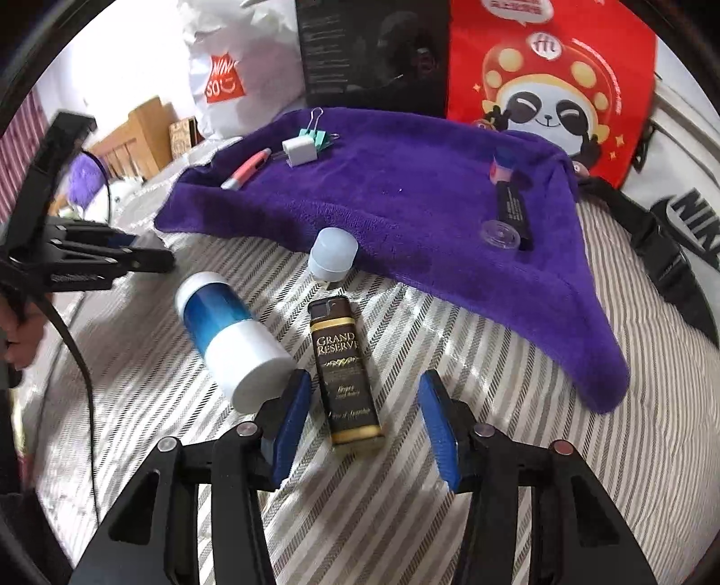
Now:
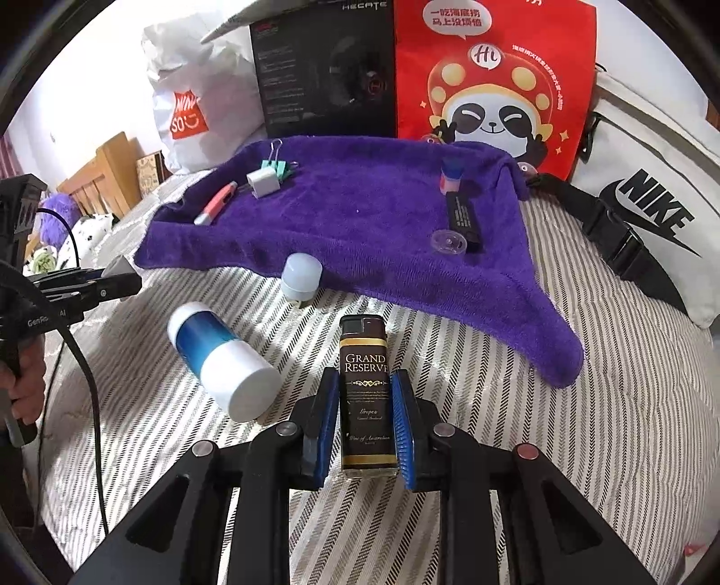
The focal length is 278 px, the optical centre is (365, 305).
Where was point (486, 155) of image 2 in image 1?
[539, 149]
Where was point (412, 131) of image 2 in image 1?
[463, 114]
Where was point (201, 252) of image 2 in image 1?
[225, 218]
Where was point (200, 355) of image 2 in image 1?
[208, 333]
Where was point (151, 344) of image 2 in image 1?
[160, 313]
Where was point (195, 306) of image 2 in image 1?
[209, 276]
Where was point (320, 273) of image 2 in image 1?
[355, 252]
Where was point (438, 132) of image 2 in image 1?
[490, 119]
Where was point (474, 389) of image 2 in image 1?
[512, 405]
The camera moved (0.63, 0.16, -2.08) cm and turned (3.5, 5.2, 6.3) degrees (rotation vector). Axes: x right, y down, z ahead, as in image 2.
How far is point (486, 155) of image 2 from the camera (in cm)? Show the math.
In image 1: (539, 149)
Lens distortion: too large to triangulate
Estimated depth ≈ 24.6 cm
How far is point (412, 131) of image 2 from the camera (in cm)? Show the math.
In image 1: (463, 114)
Lens distortion: too large to triangulate
Estimated depth ≈ 28.6 cm
